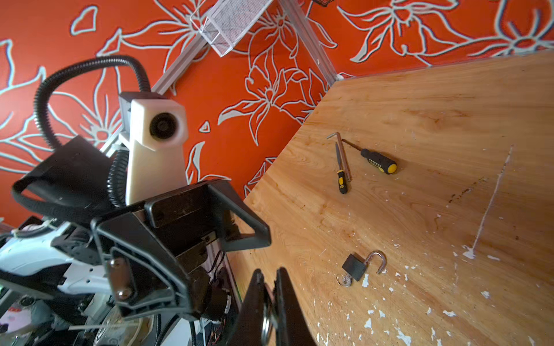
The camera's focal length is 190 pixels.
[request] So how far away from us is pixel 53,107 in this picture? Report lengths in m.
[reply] 0.497m
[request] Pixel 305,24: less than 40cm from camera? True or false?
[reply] false
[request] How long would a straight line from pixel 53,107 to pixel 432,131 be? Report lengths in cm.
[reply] 89.0cm
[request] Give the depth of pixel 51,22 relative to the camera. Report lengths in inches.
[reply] 18.1in
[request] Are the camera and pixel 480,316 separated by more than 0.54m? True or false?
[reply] false
